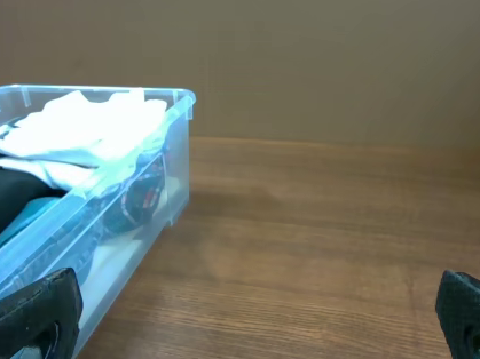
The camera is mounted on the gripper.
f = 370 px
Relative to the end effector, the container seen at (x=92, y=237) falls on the left.
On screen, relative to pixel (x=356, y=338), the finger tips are higher.
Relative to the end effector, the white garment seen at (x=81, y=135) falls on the left.
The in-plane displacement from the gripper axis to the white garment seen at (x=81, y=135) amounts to 16.2 centimeters left and 4.8 centimeters down.
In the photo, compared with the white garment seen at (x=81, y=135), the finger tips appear lower.
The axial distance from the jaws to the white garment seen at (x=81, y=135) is 22.2 centimeters.
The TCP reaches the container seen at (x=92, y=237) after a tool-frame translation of 13.7 centimeters left, 10.7 centimeters down and 16.0 centimeters forward.
